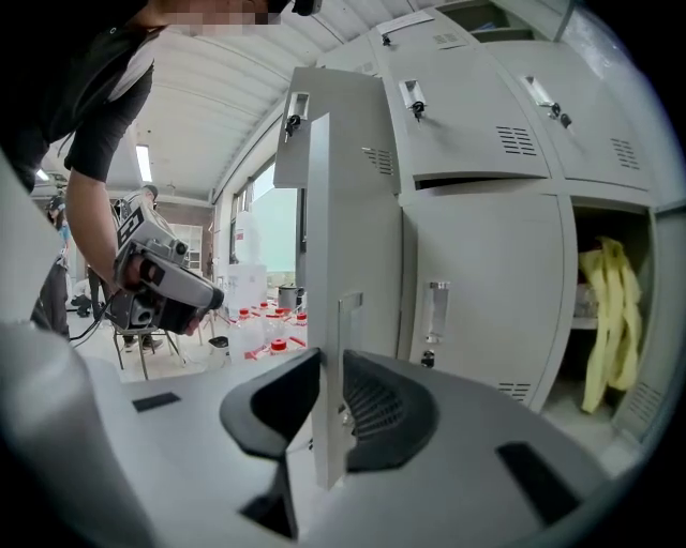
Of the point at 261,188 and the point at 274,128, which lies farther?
the point at 261,188

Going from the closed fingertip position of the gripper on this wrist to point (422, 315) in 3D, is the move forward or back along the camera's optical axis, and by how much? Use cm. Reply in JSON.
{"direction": "forward", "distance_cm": 15.6}

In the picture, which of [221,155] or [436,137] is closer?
[436,137]

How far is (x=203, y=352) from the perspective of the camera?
1165 millimetres

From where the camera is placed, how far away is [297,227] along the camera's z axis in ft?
5.390

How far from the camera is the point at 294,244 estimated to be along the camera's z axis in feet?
6.044

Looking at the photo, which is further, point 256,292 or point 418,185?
point 256,292

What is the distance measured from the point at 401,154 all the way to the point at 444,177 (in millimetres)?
124

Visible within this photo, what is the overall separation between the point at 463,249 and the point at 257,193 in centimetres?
322.7

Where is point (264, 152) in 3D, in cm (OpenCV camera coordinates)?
(-115.0, -186.2, 208.3)

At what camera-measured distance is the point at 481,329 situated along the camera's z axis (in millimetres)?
203

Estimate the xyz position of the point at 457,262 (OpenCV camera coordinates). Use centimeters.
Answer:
(19.6, -1.4, 23.2)

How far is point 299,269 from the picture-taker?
1658 millimetres

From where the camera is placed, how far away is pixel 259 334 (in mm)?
1034

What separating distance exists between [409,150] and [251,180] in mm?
3495

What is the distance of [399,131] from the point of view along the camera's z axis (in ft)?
0.950

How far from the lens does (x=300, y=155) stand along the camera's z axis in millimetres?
273

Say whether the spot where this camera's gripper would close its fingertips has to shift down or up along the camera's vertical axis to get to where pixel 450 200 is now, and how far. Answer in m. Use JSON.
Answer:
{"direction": "up", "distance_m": 0.174}

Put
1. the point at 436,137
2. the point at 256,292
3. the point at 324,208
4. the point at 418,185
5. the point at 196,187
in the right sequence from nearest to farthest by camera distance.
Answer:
the point at 324,208, the point at 436,137, the point at 418,185, the point at 256,292, the point at 196,187

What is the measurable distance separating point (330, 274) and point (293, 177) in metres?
0.257

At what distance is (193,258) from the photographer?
3301 millimetres

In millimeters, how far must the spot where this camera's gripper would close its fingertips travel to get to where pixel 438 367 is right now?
256

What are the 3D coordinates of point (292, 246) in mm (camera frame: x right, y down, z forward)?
(-539, -288, 1868)

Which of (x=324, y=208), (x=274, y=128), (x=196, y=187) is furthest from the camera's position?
(x=196, y=187)

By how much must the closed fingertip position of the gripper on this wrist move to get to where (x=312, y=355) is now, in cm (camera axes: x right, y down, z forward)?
(-0.9, 0.2, -0.9)

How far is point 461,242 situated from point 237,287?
1537 mm

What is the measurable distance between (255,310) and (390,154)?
1.319 m
